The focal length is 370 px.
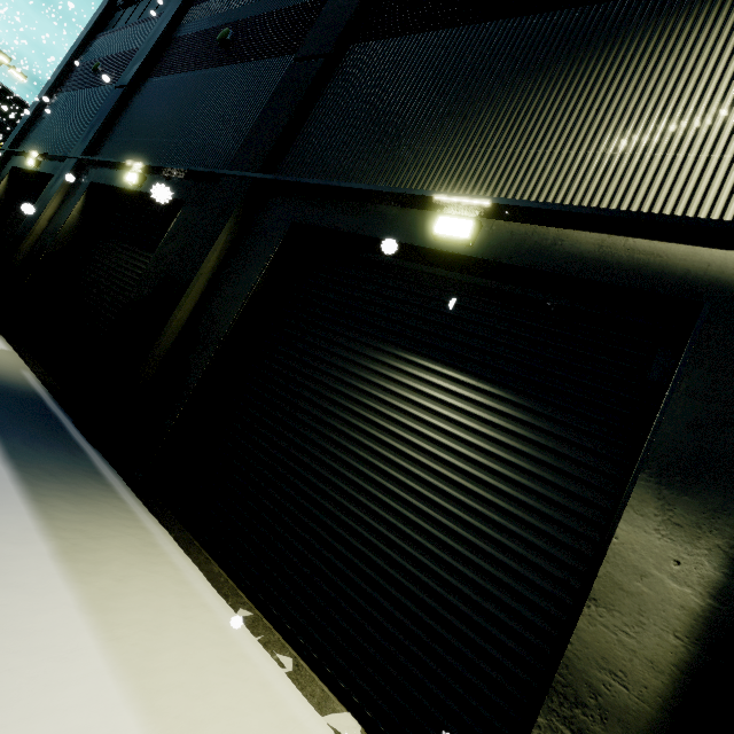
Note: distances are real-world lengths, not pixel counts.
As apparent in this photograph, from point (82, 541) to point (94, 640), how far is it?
1202 mm

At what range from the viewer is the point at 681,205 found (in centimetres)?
322

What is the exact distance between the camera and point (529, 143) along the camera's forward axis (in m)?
4.12

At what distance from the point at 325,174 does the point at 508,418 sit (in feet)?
14.5

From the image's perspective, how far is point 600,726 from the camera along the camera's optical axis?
2.40 metres

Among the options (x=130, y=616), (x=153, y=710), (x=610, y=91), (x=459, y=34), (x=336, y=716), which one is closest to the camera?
(x=153, y=710)

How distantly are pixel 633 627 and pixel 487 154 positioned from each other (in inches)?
184

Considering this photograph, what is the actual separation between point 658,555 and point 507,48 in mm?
5862

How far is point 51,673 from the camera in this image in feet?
7.54

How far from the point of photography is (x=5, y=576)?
2.79 metres

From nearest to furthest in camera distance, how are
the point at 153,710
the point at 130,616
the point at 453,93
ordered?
the point at 153,710
the point at 130,616
the point at 453,93

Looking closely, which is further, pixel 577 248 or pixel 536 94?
pixel 536 94

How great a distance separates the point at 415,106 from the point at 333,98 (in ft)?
5.81

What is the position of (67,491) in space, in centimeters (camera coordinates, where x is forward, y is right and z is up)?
(415, -339, -141)

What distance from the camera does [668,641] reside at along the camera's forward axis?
2.39 metres

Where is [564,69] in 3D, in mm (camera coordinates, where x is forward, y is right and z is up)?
(4246, 2289, 3443)

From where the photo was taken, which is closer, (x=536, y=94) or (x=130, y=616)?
(x=130, y=616)

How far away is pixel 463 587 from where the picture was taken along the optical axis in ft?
10.8

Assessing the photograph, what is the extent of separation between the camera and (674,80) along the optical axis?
3.62 m

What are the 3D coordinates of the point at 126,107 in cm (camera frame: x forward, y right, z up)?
(1051, -688, 744)

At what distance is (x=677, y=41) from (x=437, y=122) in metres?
2.50

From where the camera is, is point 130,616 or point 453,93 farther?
point 453,93

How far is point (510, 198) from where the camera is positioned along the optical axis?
3.69 metres
